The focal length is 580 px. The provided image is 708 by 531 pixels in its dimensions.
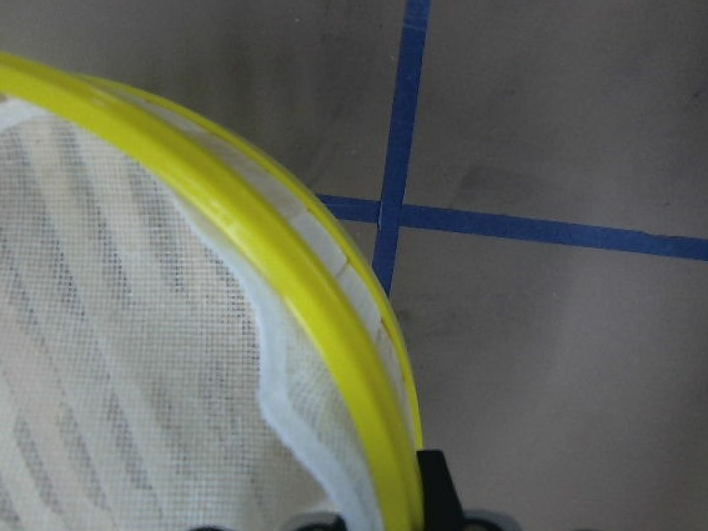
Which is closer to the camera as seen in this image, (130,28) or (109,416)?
(109,416)

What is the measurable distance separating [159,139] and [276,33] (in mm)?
139

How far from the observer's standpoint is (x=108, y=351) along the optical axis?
6.68 inches

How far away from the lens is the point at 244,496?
0.18m

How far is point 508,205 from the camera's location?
255 millimetres

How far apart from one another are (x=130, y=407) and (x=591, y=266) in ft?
0.66

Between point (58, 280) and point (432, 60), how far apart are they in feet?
0.54

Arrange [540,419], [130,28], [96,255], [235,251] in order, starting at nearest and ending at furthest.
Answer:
1. [235,251]
2. [96,255]
3. [130,28]
4. [540,419]

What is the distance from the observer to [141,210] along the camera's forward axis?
0.16m

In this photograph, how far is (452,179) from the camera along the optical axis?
0.826 ft

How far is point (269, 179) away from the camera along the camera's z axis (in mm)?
131

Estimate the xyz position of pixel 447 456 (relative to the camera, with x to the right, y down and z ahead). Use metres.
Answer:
(0.047, 0.096, 0.287)

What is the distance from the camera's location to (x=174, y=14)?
0.23 m

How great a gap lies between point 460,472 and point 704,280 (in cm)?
14.9

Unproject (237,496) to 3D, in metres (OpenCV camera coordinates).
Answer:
(-0.035, 0.071, 0.176)

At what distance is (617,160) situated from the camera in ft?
0.83

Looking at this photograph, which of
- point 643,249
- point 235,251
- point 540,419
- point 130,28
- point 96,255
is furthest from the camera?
point 540,419

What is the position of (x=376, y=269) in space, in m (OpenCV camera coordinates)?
(0.010, 0.002, 0.260)

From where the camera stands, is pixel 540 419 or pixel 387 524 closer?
pixel 387 524

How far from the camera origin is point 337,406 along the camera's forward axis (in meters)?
0.12

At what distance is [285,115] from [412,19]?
0.07 metres

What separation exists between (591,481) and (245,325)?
21.8cm

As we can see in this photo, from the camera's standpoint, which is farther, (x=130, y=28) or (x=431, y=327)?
(x=431, y=327)
